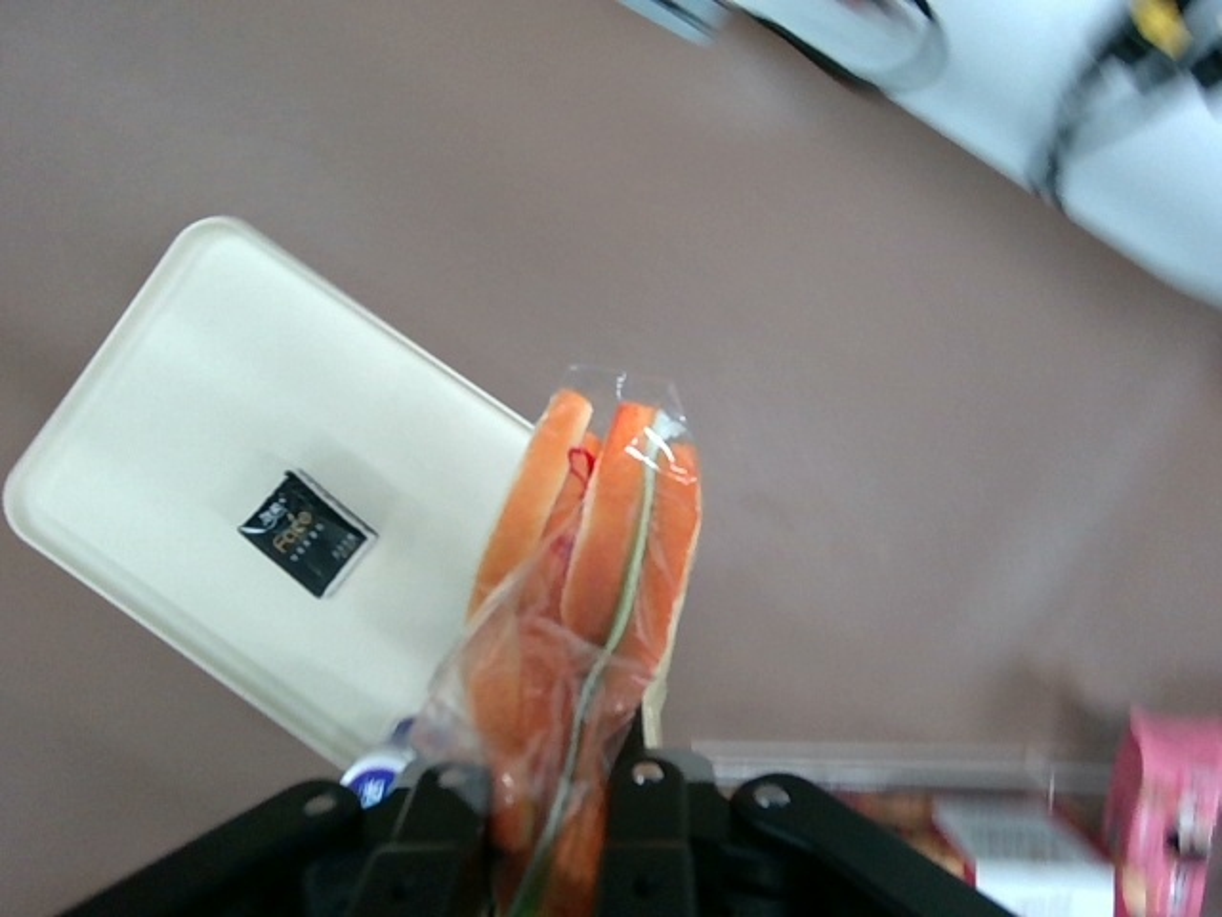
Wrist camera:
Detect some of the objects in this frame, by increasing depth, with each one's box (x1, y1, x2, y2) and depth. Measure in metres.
- pink box: [1104, 711, 1222, 917]; 0.435 m
- clear plastic container: [695, 741, 1115, 917]; 0.440 m
- small black packet: [239, 472, 376, 598]; 0.485 m
- white rectangular tray: [4, 218, 529, 766]; 0.518 m

